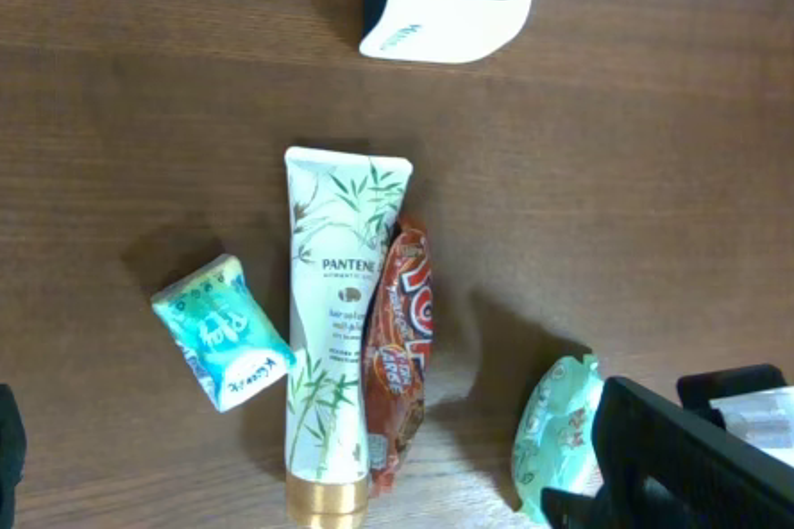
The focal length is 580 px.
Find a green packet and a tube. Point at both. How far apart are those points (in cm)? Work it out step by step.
Green packet: pixel (233, 347), depth ≈ 31.0 cm
Tube: pixel (344, 186), depth ≈ 33.9 cm
Offset in the image plane ≈ 10.6 cm
Depth offset = 33.9 - 31.0 = 2.9 cm
Distance = √(offset in the image plane² + depth offset²) = √(10.6² + 2.9²) = 11.0 cm
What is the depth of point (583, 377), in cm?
37.9
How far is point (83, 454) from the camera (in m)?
0.322
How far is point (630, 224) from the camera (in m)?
0.439
